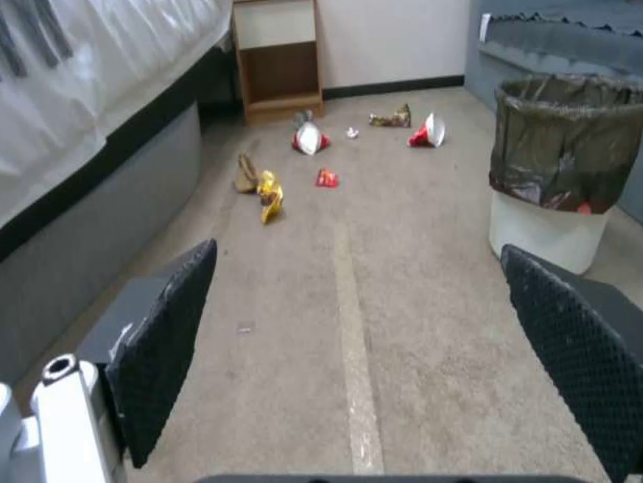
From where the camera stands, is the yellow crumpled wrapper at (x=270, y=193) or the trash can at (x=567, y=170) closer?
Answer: The trash can, I think.
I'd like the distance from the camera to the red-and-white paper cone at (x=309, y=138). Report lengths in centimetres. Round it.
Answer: The red-and-white paper cone at (x=309, y=138) sits about 129 cm away.
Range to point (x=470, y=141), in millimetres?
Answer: Looks like 1259 mm.
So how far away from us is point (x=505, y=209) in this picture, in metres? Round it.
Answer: That's 0.68 m.
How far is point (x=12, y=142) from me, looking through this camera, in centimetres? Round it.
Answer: The depth is 46 cm.
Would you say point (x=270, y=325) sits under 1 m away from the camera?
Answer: yes
